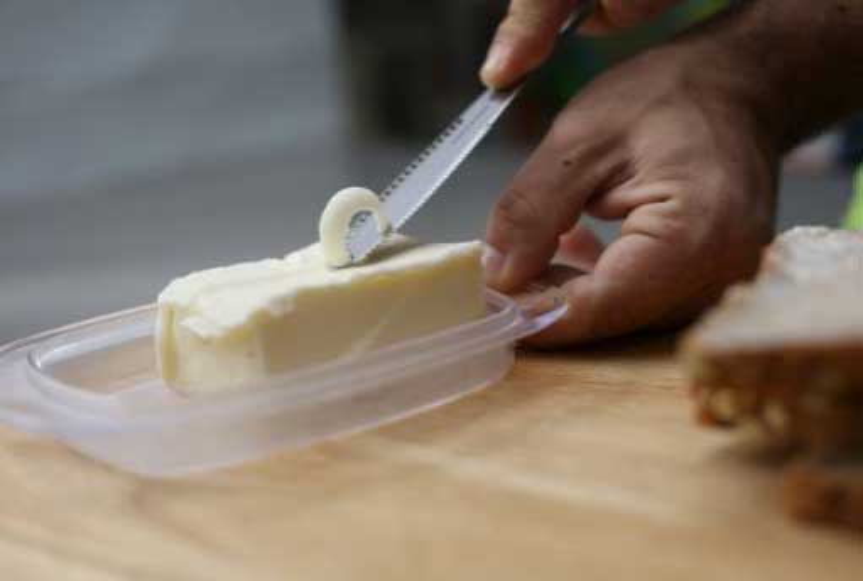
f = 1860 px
How much is the distance from the metal blade at pixel [431, 169] to the block of butter at pixel [311, 311]? Report lengths in centimetres. Answer in a sentence. -> The metal blade at pixel [431, 169] and the block of butter at pixel [311, 311] sit about 9.1 centimetres from each other.
